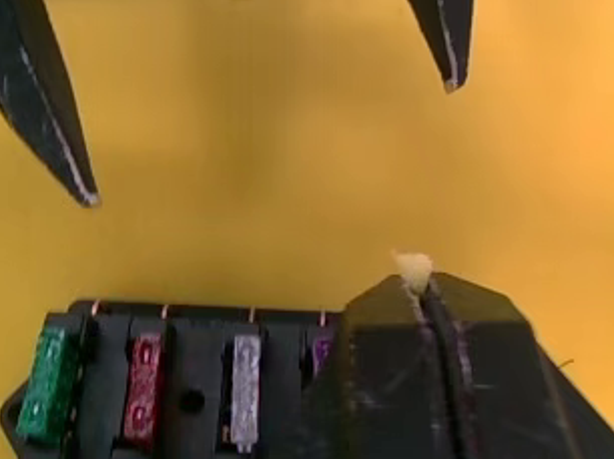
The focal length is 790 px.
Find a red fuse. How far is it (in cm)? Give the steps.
Position in the image: (145, 351)
Edge pixels: (137, 446), (150, 335)
Span in the image = √((150 - 137)² + (446 - 335)²) = 112 px
Actual span ≈ 2.1 cm
Depth = focal length × actual span / span in the image = 790 × 2.1 / 112 = 14.8 cm
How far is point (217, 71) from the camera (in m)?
0.205
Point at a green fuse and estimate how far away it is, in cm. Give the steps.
Position in the image: (49, 399)
Edge pixels: (38, 442), (65, 331)
Span in the image = √((65 - 38)² + (442 - 331)²) = 114 px
Actual span ≈ 2.0 cm
Depth = focal length × actual span / span in the image = 790 × 2.0 / 114 = 13.9 cm
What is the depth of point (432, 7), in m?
0.158
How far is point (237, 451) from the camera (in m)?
0.144
